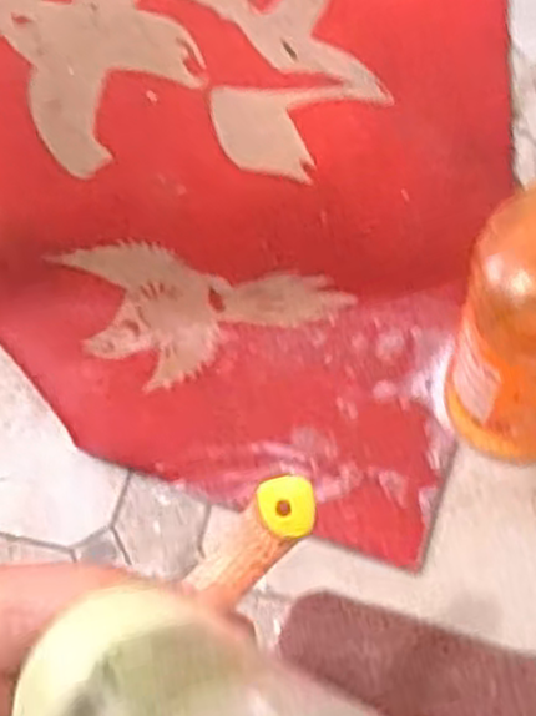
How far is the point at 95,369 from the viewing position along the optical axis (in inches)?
24.36

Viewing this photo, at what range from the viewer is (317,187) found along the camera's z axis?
1.963ft

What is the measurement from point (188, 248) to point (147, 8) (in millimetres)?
153

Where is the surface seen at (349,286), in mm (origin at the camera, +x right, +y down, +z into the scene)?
(55, -48, 620)

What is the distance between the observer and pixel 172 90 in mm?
580

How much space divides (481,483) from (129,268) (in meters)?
0.26

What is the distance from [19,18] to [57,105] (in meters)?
0.06

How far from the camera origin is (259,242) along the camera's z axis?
613 millimetres

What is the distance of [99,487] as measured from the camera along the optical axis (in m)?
0.60

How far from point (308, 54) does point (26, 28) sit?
18.8 cm

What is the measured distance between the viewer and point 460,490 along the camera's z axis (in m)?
0.57

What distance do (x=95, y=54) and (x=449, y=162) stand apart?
241mm

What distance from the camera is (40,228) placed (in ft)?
2.02

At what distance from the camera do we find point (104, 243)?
619mm

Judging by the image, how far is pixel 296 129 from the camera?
586mm

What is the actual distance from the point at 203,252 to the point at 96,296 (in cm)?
7.5

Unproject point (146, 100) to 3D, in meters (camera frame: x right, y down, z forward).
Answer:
(-0.075, -0.160, 0.580)

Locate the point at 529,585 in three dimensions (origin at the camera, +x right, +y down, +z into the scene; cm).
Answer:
(15.2, 13.0, 55.1)
